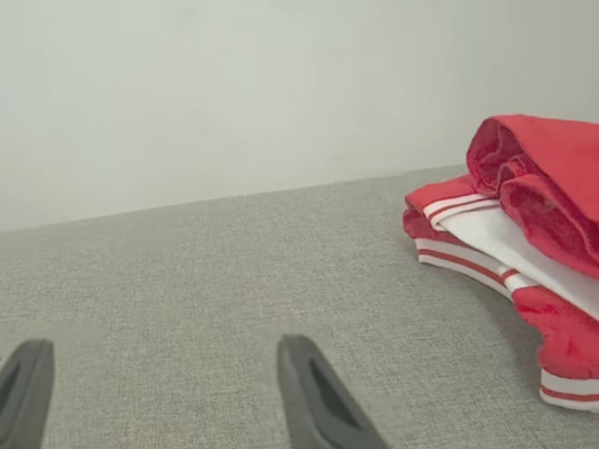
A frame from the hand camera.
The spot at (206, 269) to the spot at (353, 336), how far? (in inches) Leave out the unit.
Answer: 4.2
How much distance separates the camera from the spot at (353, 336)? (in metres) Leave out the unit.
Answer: 0.276
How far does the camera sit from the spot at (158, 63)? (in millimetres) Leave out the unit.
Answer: 579
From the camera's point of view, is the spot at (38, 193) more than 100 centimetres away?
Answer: No
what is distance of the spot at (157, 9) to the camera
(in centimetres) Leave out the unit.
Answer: 56.3
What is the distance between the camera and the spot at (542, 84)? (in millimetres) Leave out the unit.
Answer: 662
